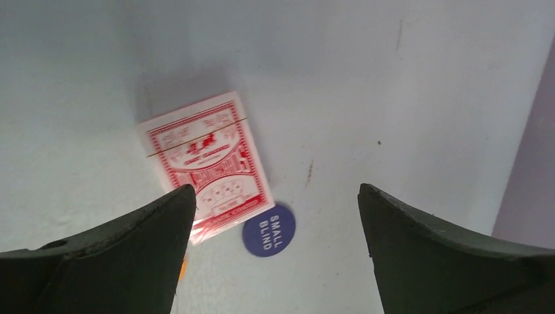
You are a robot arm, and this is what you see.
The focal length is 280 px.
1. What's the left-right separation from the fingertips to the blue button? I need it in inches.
left 0.3 in
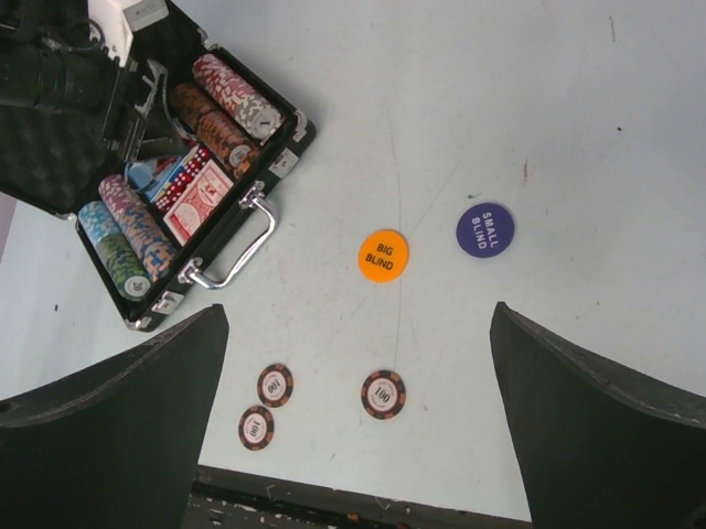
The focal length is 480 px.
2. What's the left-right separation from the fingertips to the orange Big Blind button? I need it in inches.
right 1.0 in
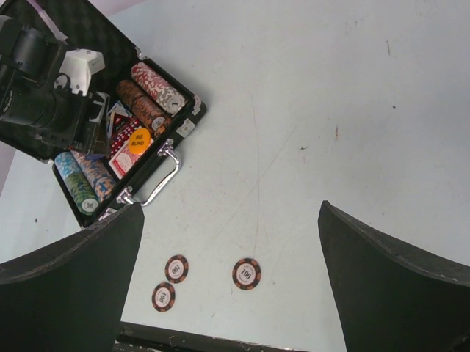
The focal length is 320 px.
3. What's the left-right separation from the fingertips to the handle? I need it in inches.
left 4.1 in
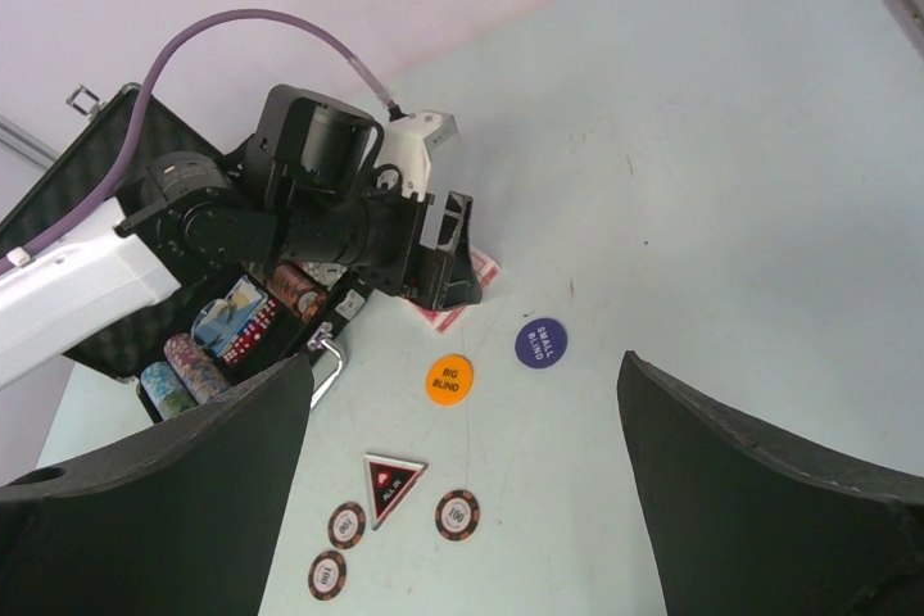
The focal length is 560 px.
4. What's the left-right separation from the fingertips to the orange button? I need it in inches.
left 0.6 in
